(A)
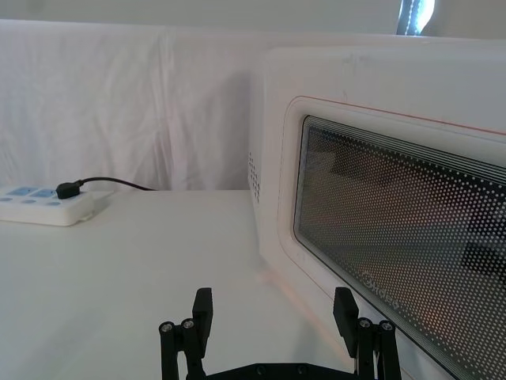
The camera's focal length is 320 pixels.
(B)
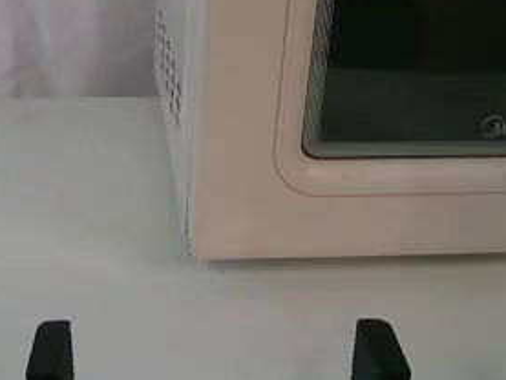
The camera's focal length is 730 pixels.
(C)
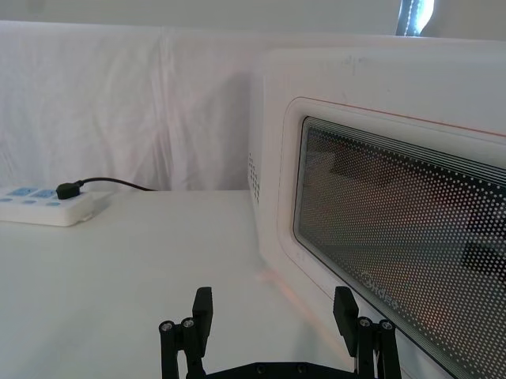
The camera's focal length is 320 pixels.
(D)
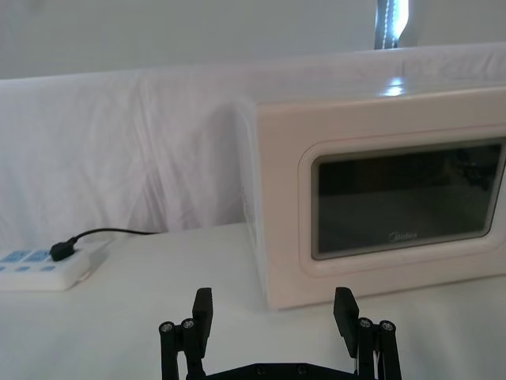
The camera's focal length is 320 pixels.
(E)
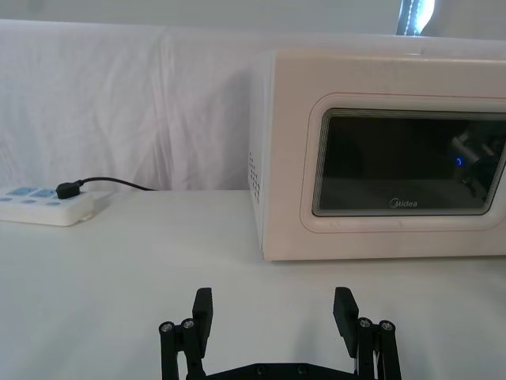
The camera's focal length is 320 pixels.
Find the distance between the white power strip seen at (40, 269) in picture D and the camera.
46.2 centimeters

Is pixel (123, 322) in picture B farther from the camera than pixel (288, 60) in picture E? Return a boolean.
true

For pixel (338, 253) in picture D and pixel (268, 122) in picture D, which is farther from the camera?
pixel (338, 253) in picture D

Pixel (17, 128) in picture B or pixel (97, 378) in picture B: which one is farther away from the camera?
pixel (17, 128) in picture B

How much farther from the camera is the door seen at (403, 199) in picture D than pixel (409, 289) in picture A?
14.6 centimeters

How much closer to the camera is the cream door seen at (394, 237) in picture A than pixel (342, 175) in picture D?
11.4 centimeters

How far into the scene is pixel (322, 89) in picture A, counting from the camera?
24.5 centimeters

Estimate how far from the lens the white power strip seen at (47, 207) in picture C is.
46.9 centimeters

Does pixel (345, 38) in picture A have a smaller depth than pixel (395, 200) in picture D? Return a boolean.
false

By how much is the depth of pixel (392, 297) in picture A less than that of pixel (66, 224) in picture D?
41.8 centimeters

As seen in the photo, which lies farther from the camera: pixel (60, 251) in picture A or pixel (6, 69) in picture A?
pixel (6, 69) in picture A

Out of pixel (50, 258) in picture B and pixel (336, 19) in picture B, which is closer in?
pixel (336, 19) in picture B

